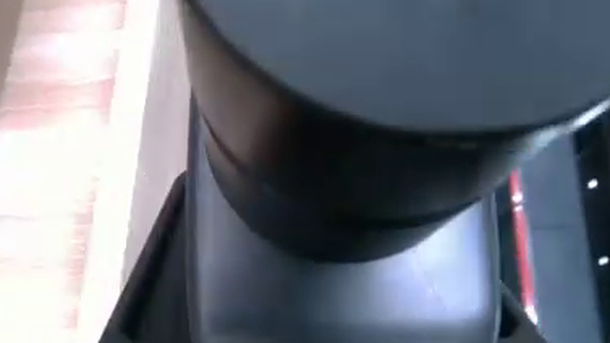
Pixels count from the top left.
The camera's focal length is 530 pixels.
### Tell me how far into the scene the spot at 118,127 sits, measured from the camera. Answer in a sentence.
The spot at 118,127 appears at a camera distance of 38.7 centimeters.

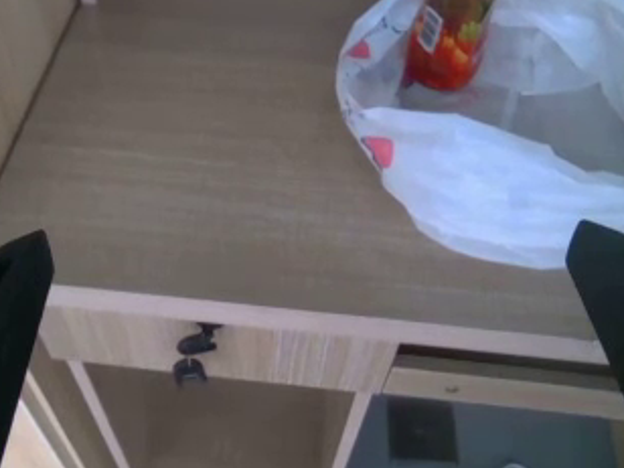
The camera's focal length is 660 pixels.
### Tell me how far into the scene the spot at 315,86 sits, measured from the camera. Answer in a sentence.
The spot at 315,86 appears at a camera distance of 59.7 centimeters.

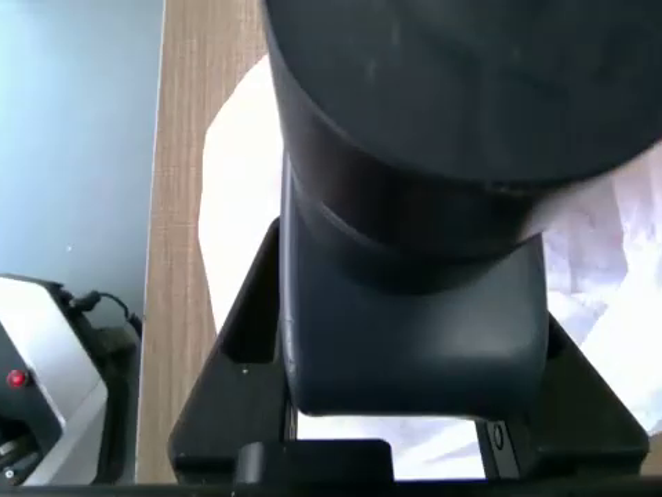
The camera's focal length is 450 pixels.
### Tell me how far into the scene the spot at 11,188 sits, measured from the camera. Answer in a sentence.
The spot at 11,188 appears at a camera distance of 109.2 centimeters.

